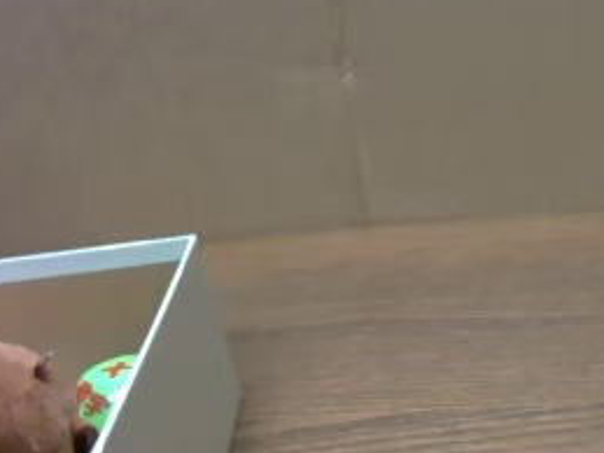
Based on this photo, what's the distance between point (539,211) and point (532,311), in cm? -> 15 cm.
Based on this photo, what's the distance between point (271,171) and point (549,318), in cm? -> 27 cm.
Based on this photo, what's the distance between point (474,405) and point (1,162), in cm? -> 47 cm.
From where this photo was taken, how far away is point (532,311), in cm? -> 47 cm.
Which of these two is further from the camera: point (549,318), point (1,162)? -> Point (1,162).
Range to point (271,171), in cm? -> 64 cm.
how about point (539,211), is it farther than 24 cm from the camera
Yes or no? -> Yes.
